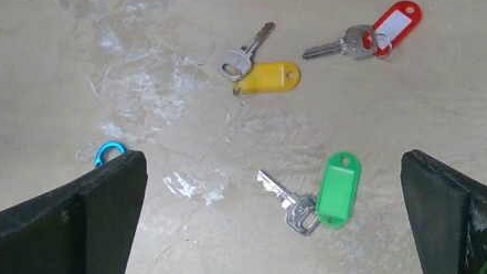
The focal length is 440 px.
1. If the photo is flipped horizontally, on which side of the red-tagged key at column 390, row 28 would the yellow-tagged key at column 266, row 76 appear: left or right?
right
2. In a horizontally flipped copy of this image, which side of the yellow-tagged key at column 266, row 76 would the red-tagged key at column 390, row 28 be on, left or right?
left
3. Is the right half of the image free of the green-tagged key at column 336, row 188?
no
